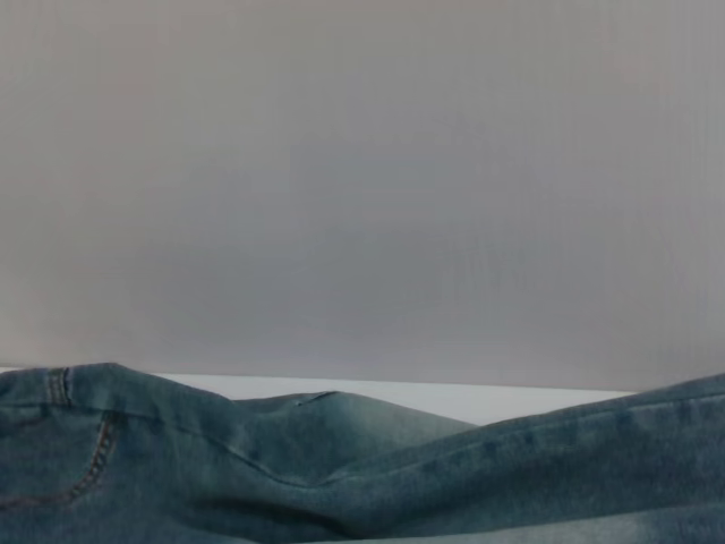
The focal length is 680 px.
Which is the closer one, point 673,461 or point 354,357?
point 673,461

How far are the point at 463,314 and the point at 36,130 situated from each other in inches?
11.34

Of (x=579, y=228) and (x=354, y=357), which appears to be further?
(x=354, y=357)

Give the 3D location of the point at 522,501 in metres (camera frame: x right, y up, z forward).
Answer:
(0.072, -0.107, 0.325)

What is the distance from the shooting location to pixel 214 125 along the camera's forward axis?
15.27 inches

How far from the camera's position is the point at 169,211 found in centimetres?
43.4

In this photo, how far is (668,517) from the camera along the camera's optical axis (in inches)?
11.74

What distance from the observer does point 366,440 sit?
0.373m

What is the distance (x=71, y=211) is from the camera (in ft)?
1.512

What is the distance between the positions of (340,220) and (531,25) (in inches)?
5.90

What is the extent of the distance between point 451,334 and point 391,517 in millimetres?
123

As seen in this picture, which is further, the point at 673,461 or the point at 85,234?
the point at 85,234

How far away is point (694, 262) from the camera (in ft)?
1.128

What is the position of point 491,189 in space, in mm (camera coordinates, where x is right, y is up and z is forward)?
(63, 44, 356)

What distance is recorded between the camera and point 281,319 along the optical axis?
17.92 inches

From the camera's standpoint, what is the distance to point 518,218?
360mm

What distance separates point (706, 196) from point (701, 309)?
0.065m

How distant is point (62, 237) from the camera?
1.566ft

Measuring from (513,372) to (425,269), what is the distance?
0.086m

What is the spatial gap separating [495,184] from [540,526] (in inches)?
6.52

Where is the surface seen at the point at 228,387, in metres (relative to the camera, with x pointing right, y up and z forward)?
(-0.100, -0.080, 0.484)
